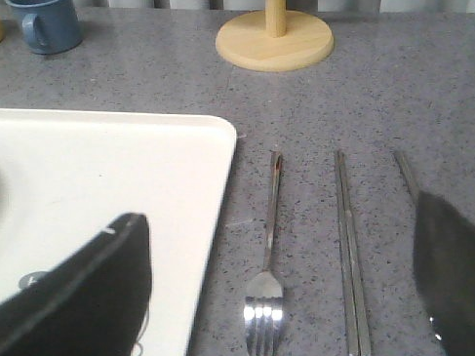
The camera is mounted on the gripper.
(1) Check whether the fork lies right of the TCP.
Solution: Nope
(2) How far is the fork in front of your fingers, counting only the direction they point?
Solution: 16.3 cm
(3) How big is the sideways gap from the hand to the tray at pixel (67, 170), and which way?
Solution: Left: 18.6 cm
(4) How far ahead of your fingertips is the tray, counting only the way the gripper faces?
Solution: 27.7 cm
